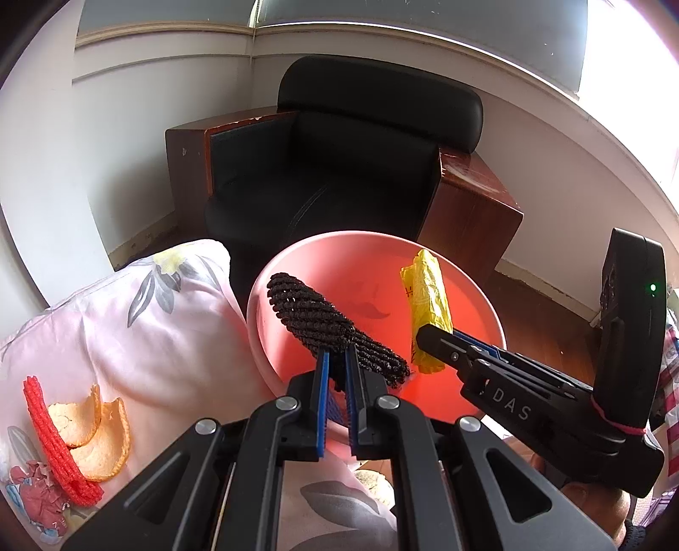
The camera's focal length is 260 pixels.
front-most of the pink floral bedding near [140, 321], the black armchair near [339, 178] - the pink floral bedding
front-most of the surface at [382, 121], the surface at [198, 187] - the surface at [198, 187]
front-most of the surface at [389, 246], the surface at [341, 500] - the surface at [341, 500]
front-most of the surface at [195, 232], the surface at [340, 283] - the surface at [340, 283]
3D dist the black armchair near [339, 178] to the pink floral bedding near [140, 321] - 29.3 inches
depth of the surface at [475, 109] - 26.8 inches
distance between the surface at [198, 187] and the surface at [389, 246] - 23.4 inches
